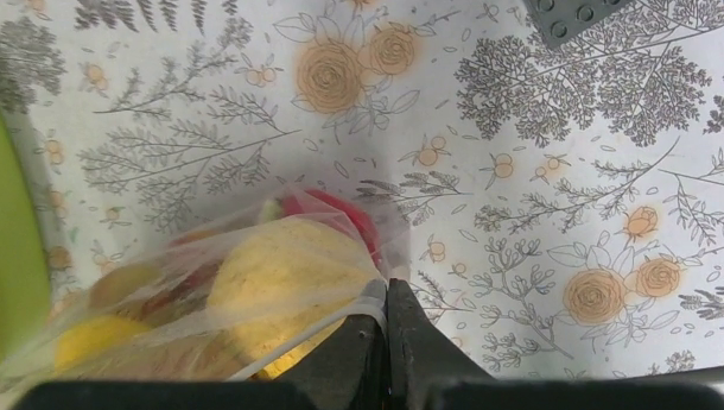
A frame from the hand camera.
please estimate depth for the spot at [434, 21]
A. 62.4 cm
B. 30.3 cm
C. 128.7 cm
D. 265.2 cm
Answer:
B.
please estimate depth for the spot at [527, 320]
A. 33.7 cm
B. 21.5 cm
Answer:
A.
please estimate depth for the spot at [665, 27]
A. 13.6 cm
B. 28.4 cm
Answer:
B.
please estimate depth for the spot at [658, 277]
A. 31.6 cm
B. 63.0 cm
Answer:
A.
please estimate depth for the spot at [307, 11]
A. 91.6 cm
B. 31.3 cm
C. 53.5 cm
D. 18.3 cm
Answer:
B.
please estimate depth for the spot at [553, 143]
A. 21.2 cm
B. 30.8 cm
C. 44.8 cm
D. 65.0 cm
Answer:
B.
